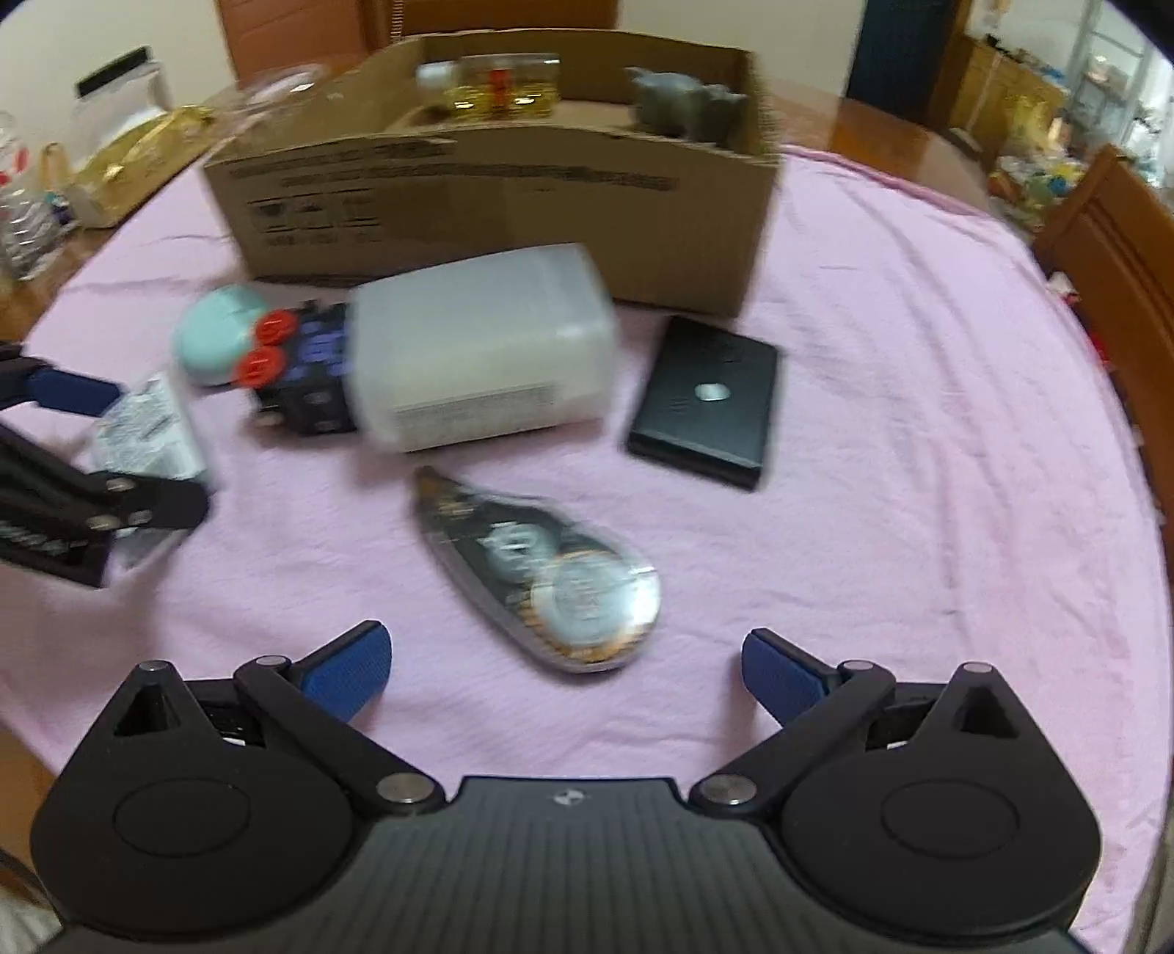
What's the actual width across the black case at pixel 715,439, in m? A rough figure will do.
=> About 0.05m.
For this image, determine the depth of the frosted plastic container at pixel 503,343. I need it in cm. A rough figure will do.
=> About 16cm.
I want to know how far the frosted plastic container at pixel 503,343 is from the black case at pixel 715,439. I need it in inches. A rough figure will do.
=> About 3in.
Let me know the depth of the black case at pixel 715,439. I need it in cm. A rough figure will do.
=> About 18cm.
